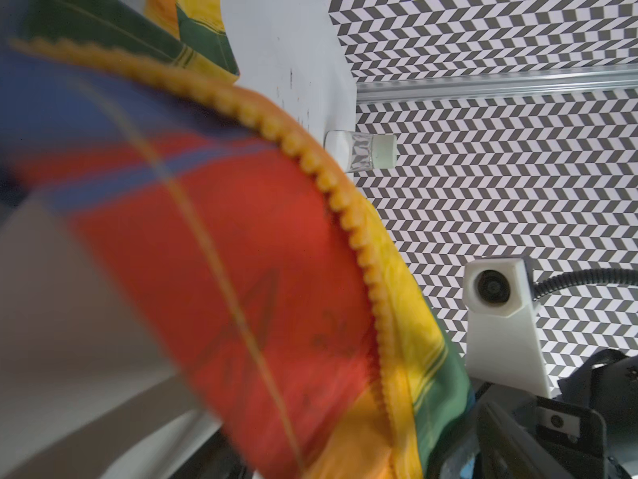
the spot at (x=444, y=212) distance from the spot at (x=564, y=227) (metres) ... 0.246
nearest pick (the spot at (x=417, y=235), the spot at (x=403, y=23)) ... spot at (x=403, y=23)
the spot at (x=526, y=104) z distance from camera (metres) ... 0.538
distance the spot at (x=613, y=229) to the spot at (x=317, y=46) (metres) ... 0.654
estimated depth of the spot at (x=444, y=212) (metres) ... 0.599
the spot at (x=526, y=104) → the spot at (x=417, y=235) length (metres) ... 0.349
